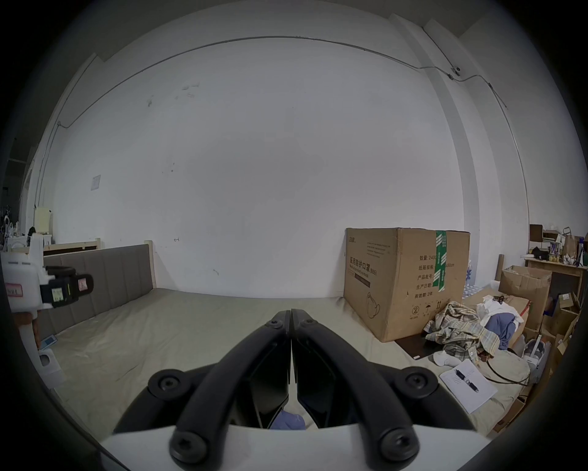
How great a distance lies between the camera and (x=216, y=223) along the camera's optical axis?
1147mm

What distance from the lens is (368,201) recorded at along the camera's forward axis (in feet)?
3.946

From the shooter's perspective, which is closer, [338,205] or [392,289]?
[392,289]

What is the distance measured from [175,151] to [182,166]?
0.181m

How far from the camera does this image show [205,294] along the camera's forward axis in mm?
1135

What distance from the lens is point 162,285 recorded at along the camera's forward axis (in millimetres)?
1123

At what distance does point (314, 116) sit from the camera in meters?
1.159

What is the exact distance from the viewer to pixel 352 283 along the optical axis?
1.045 meters

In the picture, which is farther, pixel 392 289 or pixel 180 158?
pixel 180 158

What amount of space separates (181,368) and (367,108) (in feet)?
6.650

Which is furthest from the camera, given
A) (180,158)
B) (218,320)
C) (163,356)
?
(180,158)

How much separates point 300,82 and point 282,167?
886mm

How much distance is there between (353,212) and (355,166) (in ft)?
1.147

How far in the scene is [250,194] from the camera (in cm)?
115.5

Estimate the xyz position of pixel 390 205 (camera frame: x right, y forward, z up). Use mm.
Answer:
(749, 1214, 237)

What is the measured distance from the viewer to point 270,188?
1162 mm

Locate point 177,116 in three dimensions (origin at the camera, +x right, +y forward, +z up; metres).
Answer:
(-1.041, 1.081, 1.061)

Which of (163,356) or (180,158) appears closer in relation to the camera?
(163,356)

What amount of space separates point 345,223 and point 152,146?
1.788m

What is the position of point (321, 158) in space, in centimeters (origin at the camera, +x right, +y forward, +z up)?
(19.5, 117.3, 55.9)

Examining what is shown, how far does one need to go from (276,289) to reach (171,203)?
1033 mm

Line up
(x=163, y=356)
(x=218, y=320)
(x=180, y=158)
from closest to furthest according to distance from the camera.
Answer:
(x=163, y=356) → (x=218, y=320) → (x=180, y=158)

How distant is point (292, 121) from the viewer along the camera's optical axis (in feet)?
3.779
